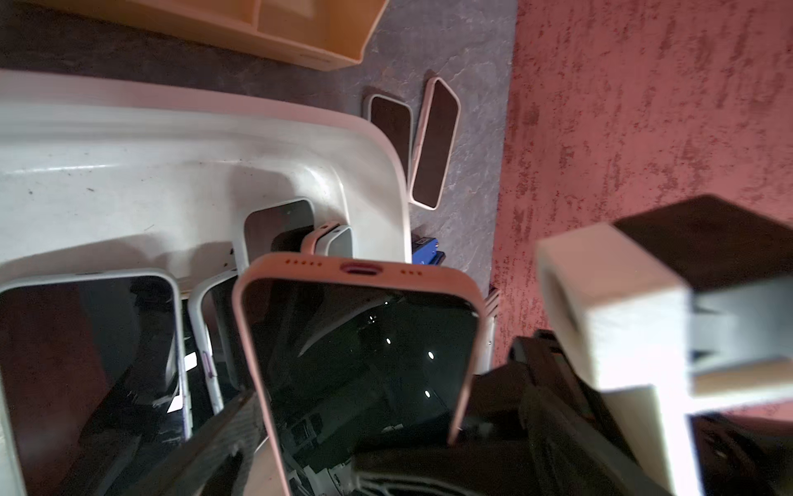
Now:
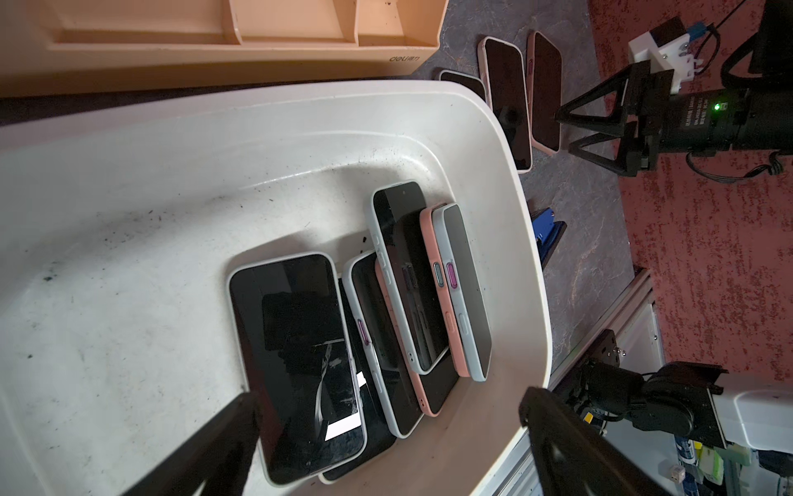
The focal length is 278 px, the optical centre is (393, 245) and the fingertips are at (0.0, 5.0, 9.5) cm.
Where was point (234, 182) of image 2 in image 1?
[23, 159]
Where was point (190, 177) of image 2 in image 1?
out of view
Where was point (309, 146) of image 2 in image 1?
[165, 134]
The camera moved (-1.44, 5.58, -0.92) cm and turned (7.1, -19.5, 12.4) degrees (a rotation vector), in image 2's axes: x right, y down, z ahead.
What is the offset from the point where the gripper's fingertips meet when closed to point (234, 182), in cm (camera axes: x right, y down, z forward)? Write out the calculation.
Match in image 1: (23, 159)
Lens distortion: small
With the camera's turn undone = (23, 159) rotated by (-7.1, 19.5, -12.4) degrees = (207, 263)
Parallax in y = 263 − 182 = 81 px
Pixels from centre = 263 − 245 = 18 px
Depth = (focal length × move down − pixels from centre × move ahead) / parallax = (278 × 5.58 − 18 × (-0.92)) / 81 = (1551.24 − (-16.56)) / 81 = 1567.8 / 81 = 19.4 cm
Right of the camera ≈ -11.1 cm
Down from the camera ≈ -4.1 cm
Offset = (right, down, depth) − fingertips = (-11.1, -4.1, 19.4) − (0.0, 5.0, 9.5) = (-11.1, -9.1, 9.9) cm
Is that point where the fingertips would close? no
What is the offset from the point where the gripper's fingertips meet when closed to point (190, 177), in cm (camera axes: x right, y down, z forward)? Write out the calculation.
Match in image 1: out of view, so can't triangulate
Estimated depth ≈ 17.2 cm
Right of the camera ≈ -12.6 cm
Down from the camera ≈ -4.0 cm
Offset = (right, down, depth) − fingertips = (-12.6, -4.0, 17.2) − (0.0, 5.0, 9.5) = (-12.6, -9.0, 7.7) cm
Is that point where the fingertips would close? no
